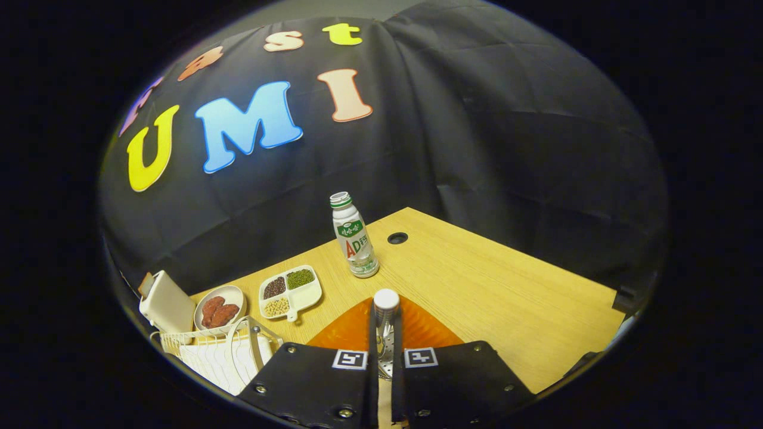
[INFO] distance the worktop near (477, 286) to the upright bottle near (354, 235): 23.7 cm
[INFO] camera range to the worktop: 29.7 cm
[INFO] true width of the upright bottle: 5.4 cm
